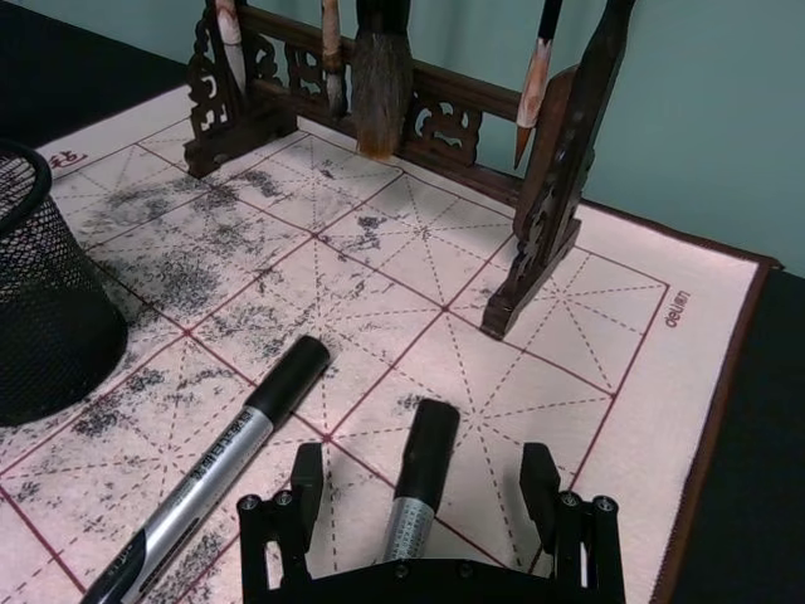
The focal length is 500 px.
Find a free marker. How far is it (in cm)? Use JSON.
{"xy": [232, 456], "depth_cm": 20.3}
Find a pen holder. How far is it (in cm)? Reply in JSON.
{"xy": [45, 316], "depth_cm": 20.6}
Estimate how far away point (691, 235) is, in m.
0.32
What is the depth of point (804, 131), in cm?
27.7
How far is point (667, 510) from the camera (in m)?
0.20
